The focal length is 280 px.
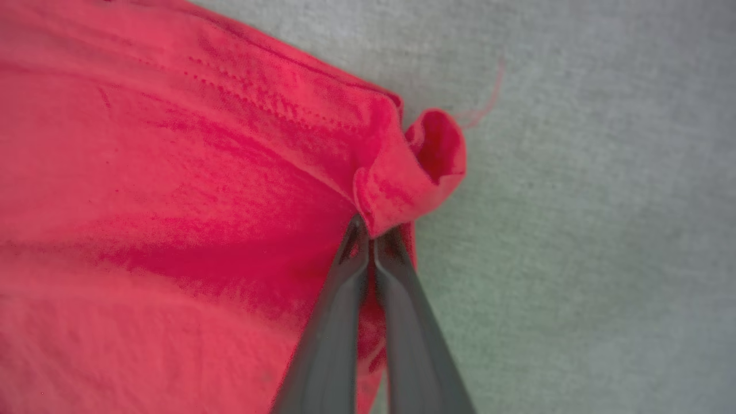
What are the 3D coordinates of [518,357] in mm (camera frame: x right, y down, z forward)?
(56, 57, 101)

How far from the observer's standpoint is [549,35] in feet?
0.236

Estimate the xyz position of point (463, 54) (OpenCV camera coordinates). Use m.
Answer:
(0.026, -0.039, 0.073)

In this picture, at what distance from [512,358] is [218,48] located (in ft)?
0.474

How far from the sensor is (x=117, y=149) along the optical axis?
9.4cm

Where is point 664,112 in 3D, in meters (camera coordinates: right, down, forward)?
(0.087, -0.026, 0.077)

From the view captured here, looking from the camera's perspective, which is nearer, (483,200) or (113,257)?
(483,200)

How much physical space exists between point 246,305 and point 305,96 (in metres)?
0.075

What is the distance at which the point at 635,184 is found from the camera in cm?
8.2

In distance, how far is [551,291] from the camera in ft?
0.303

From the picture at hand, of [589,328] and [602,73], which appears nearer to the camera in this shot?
[602,73]

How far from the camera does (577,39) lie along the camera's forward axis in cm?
7.2

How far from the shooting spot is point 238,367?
4.29 inches

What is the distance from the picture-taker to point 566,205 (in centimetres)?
8.4

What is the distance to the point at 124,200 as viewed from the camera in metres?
0.098

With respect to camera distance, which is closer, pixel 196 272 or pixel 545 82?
pixel 545 82

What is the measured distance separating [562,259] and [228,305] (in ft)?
0.378

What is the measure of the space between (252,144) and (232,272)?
0.047 meters

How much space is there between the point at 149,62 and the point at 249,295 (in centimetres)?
8.4

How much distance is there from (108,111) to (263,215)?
6.4cm

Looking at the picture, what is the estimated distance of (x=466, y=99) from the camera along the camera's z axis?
7.6 cm
